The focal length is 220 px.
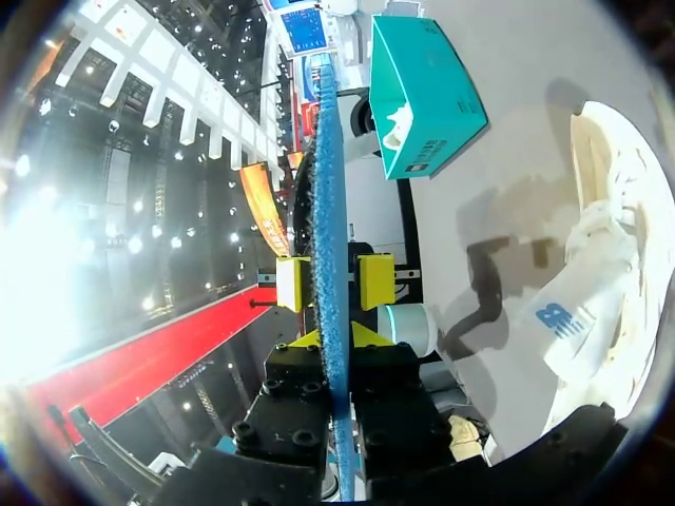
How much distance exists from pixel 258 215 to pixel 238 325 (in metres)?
3.322

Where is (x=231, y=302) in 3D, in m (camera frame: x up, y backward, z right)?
(-1.658, -5.582, -3.106)

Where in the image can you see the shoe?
(622, 242)

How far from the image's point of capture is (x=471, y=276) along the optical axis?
442 mm

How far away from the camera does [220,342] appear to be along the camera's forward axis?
4.987 metres

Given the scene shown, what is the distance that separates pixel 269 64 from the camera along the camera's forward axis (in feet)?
20.671

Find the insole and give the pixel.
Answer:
(328, 158)

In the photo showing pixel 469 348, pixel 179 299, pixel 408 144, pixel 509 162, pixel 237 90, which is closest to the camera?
pixel 509 162

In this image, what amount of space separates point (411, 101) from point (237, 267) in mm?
6777

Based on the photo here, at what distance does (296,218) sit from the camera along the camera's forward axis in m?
2.673

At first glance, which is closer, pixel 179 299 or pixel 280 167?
pixel 179 299

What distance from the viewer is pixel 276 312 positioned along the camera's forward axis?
6.510 meters

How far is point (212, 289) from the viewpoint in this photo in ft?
17.317

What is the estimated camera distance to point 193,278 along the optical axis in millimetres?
4750

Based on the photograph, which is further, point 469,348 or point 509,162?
point 469,348

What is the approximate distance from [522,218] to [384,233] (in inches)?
91.71

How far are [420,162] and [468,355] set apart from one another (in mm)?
499

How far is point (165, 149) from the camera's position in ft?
12.898

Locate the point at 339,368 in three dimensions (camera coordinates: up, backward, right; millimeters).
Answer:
(-42, -67, -1)
